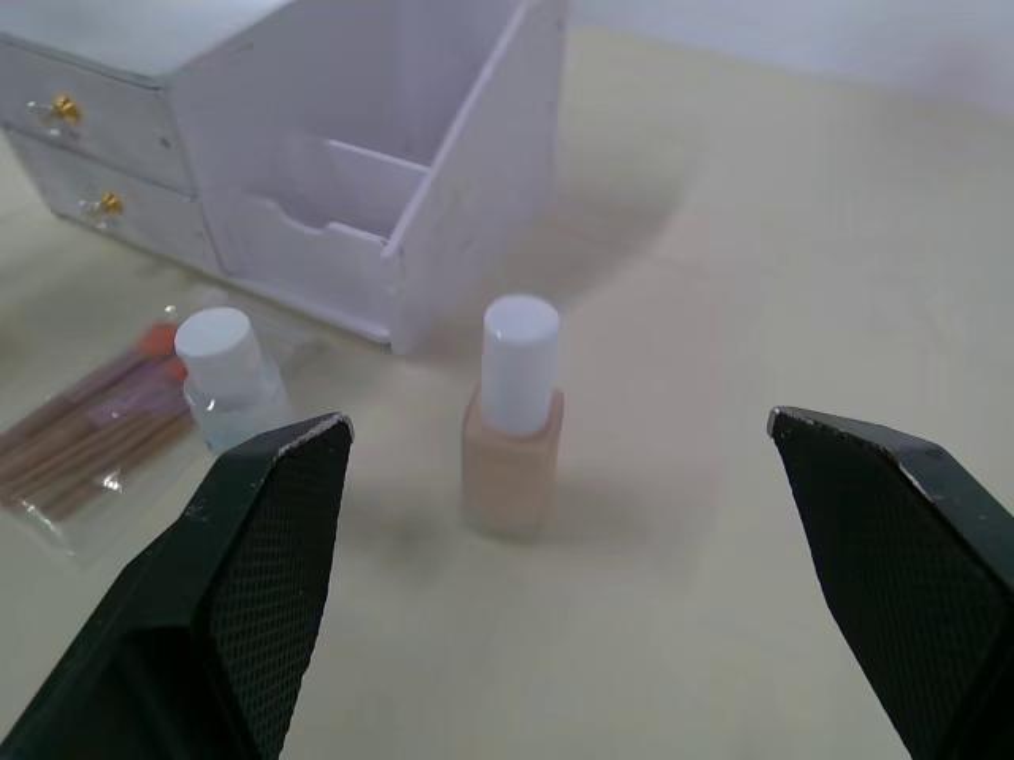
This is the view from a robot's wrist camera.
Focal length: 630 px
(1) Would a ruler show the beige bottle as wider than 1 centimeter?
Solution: yep
